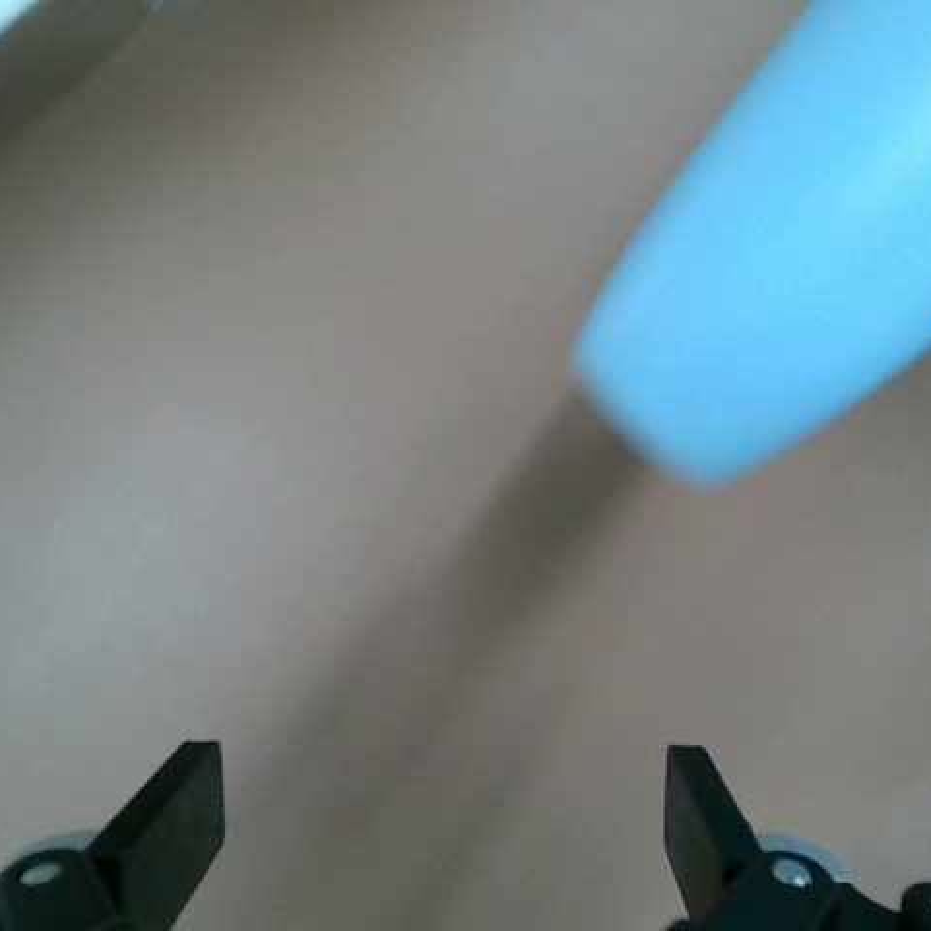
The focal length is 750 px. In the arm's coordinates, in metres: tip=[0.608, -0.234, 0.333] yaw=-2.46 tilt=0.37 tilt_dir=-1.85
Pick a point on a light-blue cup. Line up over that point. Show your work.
Light-blue cup: at (912, 150)
Spot straight below the gripper: (323, 632)
Offset right in the picture ≈ 0.146 m
Offset up in the picture ≈ 0.165 m
Picture right, in the arm's axes = (cos(yaw), sin(yaw)) = (cos(-2.46), sin(-2.46)) = (-0.777, -0.630)
Picture up, in the arm's axes = (-sin(yaw), cos(yaw)) = (0.630, -0.777)
Move = offset right · picture right + offset up · picture up = 0.146 · (-0.777, -0.630) + 0.165 · (0.630, -0.777) = (-0.009, -0.220) m
New position = tip + move = (0.608, -0.234) + (-0.009, -0.220) = (0.599, -0.454) m
Length of the move = √((-0.009)² + (-0.220)²) = 0.220 m
Lined up before the move (within 0.02 m)? 0.220 ≥ 0.02, so no
